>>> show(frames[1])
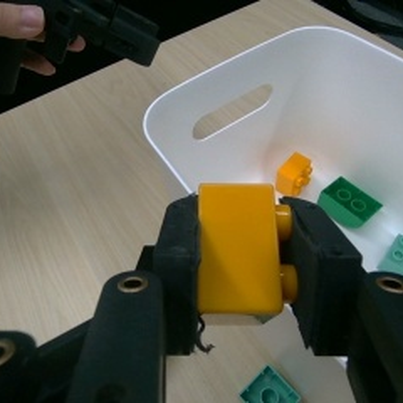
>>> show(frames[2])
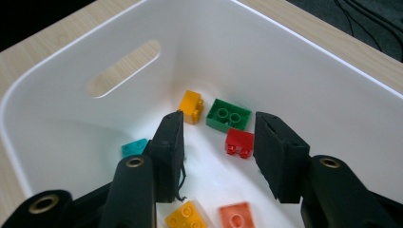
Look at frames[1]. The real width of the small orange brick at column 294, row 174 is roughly 0.031 metres.
